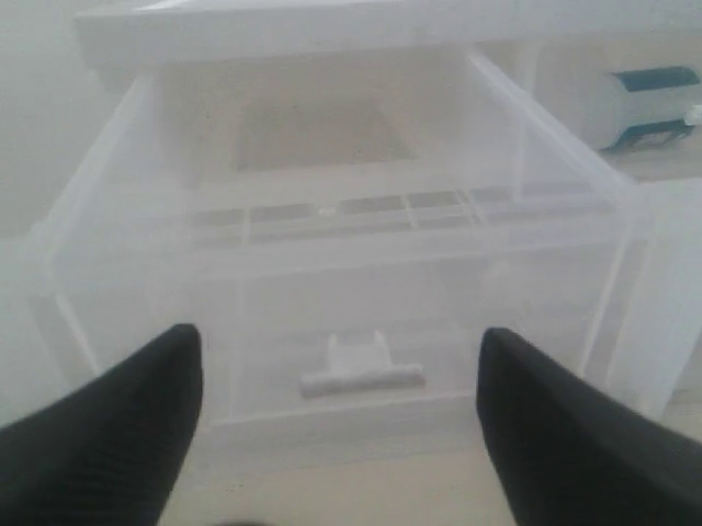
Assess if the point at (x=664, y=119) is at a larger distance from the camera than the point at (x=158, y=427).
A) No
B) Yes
B
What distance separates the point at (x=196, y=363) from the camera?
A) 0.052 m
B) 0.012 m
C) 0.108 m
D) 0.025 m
C
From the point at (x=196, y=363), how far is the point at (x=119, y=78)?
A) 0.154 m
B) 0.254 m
A
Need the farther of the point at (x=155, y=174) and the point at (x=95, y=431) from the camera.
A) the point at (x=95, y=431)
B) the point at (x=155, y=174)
B
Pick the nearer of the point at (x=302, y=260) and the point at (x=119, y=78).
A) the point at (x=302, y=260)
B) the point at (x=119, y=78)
B
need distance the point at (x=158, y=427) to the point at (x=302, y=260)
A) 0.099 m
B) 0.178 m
B
